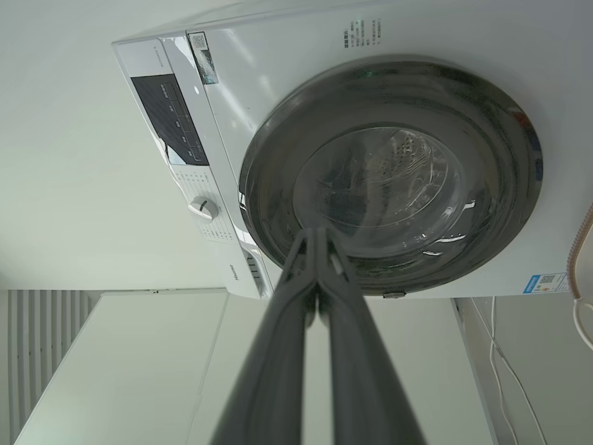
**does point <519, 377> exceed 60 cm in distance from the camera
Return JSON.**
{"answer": true}

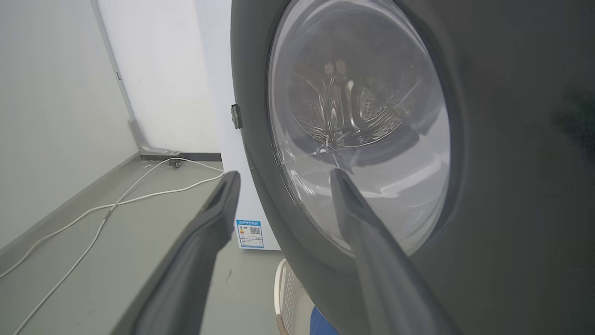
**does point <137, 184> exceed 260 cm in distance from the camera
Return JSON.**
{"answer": false}

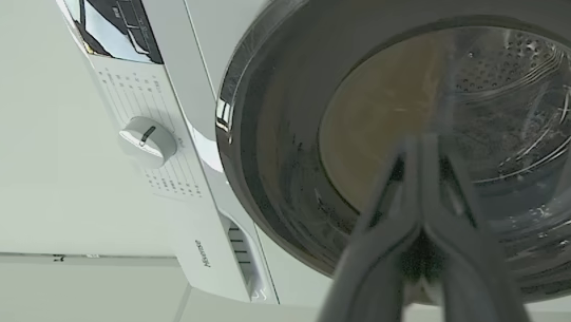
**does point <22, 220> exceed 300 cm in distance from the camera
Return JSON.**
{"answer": false}

